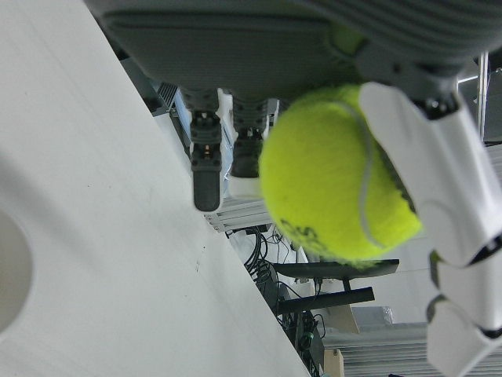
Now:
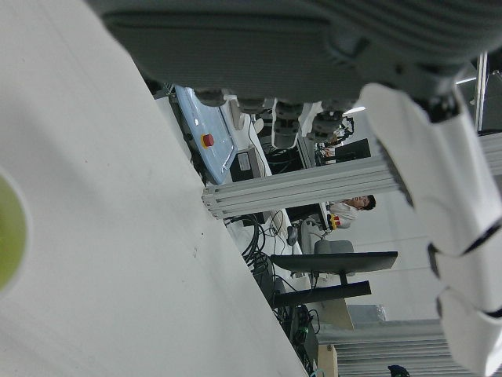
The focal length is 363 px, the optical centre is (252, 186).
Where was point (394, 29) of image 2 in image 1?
on the gripper
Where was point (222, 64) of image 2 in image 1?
on the gripper
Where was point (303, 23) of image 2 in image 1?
on the gripper
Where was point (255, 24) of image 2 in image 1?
on the gripper
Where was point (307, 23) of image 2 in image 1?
on the gripper
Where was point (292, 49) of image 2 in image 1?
on the gripper
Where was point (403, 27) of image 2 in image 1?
on the gripper
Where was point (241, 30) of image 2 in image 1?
on the gripper
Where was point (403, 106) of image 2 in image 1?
on the gripper
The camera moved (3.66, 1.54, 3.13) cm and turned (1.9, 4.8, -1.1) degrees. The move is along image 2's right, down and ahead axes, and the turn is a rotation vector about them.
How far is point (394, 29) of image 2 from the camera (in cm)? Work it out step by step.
Same point in image 1: it moves with the camera, so can't triangulate
Estimated depth ≈ 6.9 cm
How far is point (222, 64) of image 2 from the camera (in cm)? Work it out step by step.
Same point in image 1: it moves with the camera, so can't triangulate
Estimated depth ≈ 9.2 cm
